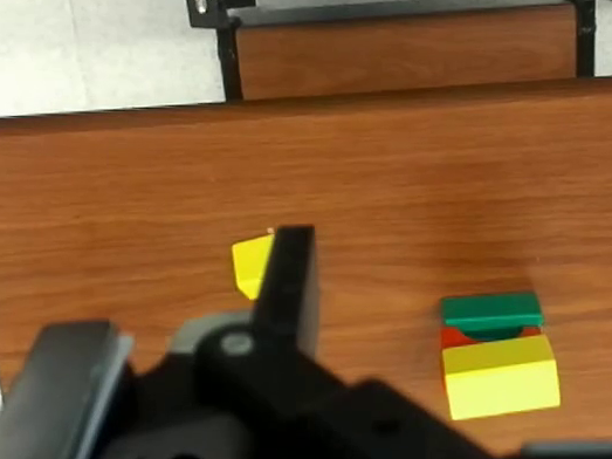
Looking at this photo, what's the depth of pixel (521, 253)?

53.0 cm

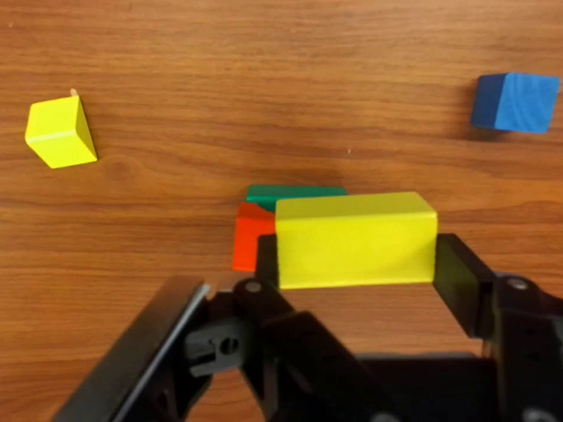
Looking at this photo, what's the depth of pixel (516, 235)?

28.0 cm

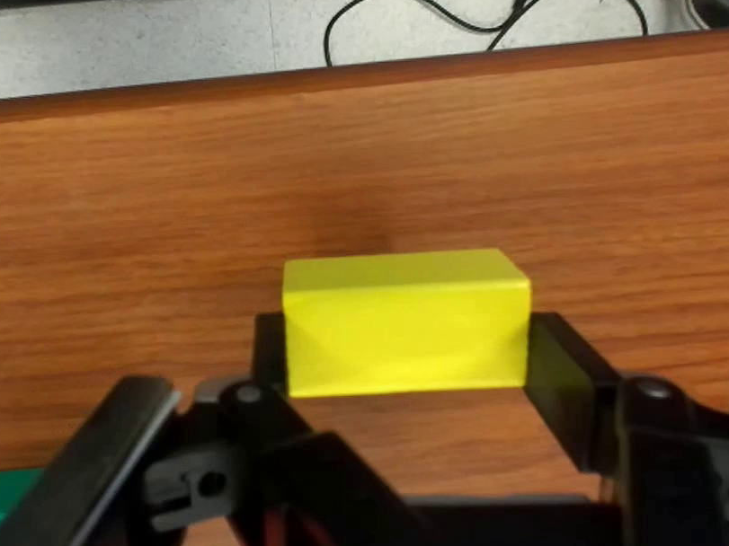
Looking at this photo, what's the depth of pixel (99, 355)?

23.0 cm

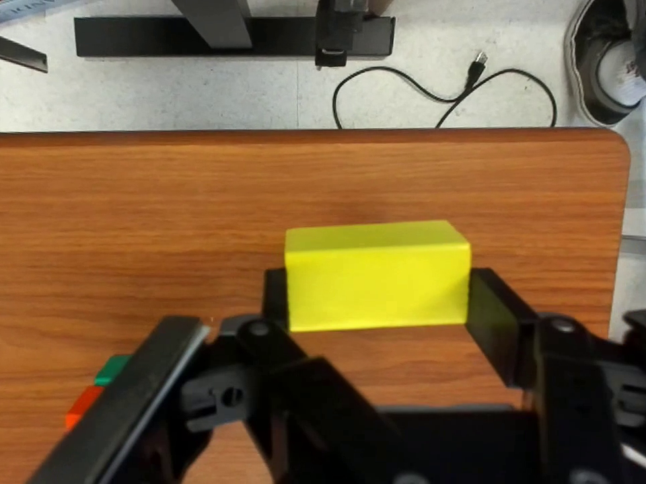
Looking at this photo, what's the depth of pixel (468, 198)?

28.9 cm

